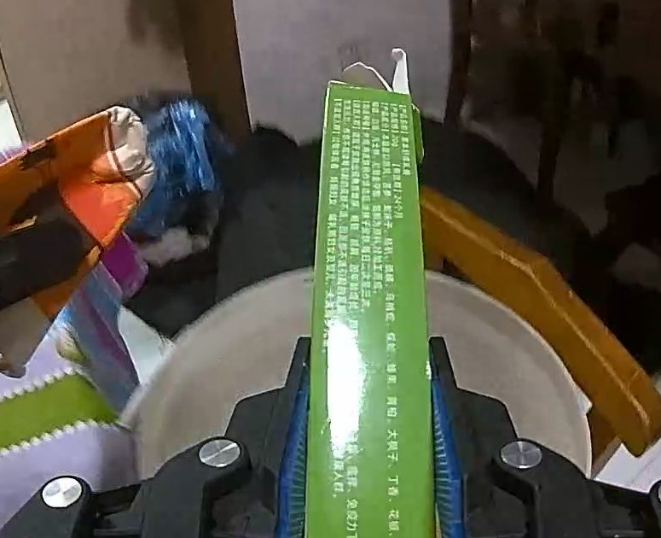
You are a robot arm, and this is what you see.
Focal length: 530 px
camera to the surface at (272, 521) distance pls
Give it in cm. 7.7 cm or so.
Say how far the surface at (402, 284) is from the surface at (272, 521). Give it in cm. About 6.0 cm.
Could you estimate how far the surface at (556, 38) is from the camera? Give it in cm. 114.1 cm, roughly.
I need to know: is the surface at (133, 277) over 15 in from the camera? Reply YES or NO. YES
